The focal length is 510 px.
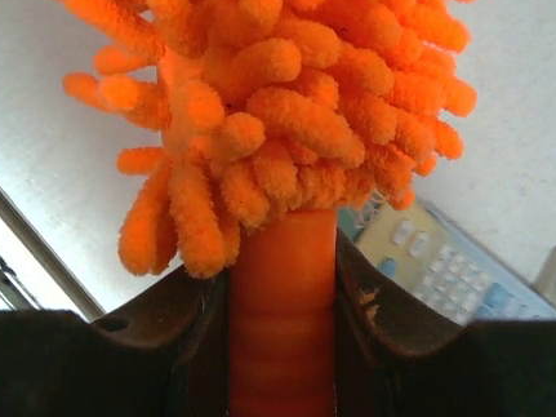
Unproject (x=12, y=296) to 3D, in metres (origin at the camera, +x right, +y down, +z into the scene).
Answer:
(-0.102, 0.033, 0.200)

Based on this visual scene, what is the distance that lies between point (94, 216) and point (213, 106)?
0.131 m

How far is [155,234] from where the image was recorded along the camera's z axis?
9.6 centimetres

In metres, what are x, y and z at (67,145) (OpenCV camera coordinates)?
(-0.081, -0.024, 0.197)

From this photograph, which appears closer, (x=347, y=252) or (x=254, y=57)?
(x=254, y=57)

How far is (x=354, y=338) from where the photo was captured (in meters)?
0.081

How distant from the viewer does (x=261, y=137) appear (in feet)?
0.291

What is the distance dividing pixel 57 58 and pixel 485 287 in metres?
0.211

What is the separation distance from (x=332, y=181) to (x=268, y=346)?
3.5 cm

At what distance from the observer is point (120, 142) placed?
0.661ft

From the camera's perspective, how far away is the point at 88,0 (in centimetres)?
9.3

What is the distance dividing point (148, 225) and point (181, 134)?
1.8cm

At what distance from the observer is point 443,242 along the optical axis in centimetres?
23.2

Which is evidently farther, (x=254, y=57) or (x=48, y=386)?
(x=254, y=57)

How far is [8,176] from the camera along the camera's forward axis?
0.192 meters

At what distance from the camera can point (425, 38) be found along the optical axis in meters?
0.103

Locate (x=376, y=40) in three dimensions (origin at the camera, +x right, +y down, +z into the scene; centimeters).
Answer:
(1.8, -3.1, 9.3)

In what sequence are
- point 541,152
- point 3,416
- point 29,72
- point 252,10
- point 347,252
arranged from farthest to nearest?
point 541,152
point 29,72
point 347,252
point 252,10
point 3,416

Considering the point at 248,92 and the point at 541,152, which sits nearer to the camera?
the point at 248,92

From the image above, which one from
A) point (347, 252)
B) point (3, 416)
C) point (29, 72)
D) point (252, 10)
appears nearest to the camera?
point (3, 416)

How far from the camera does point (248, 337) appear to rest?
10.5 centimetres

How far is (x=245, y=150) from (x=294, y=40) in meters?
0.021

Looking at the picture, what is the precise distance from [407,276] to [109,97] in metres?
0.167
